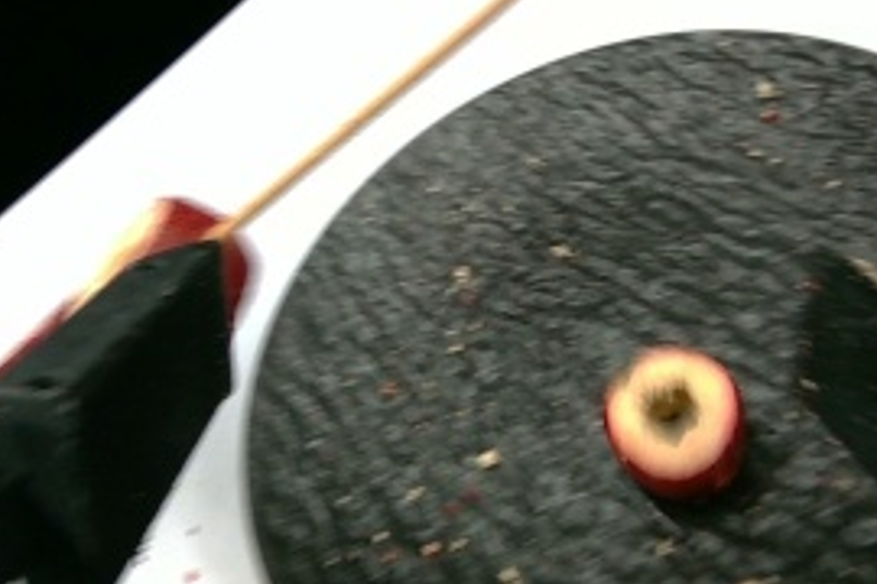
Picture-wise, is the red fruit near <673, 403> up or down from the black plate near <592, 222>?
down
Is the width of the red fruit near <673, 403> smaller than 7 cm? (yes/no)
yes
